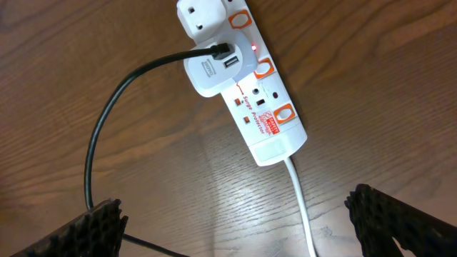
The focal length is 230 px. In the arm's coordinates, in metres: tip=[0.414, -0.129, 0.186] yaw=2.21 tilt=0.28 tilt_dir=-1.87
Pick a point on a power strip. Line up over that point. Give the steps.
Power strip: pixel (213, 18)
Going straight down, the gripper lands at: (252, 128)
Offset right in the picture ≈ -0.042 m
Offset up in the picture ≈ 0.114 m
Picture right, in the arm's axes = (cos(yaw), sin(yaw)) = (cos(2.21), sin(2.21)) = (-0.597, 0.803)
Picture up, in the arm's axes = (-sin(yaw), cos(yaw)) = (-0.803, -0.597)
Move = offset right × picture right + offset up × picture up = -0.042 × (-0.597, 0.803) + 0.114 × (-0.803, -0.597) = (-0.066, -0.102) m
New position = tip + move = (0.414, -0.129) + (-0.066, -0.102) = (0.348, -0.231) m
Distance to move = √((-0.066)² + (-0.102)²) = 0.121 m
Lined up before moving (within 0.02 m)? 0.121 ≥ 0.02, so no
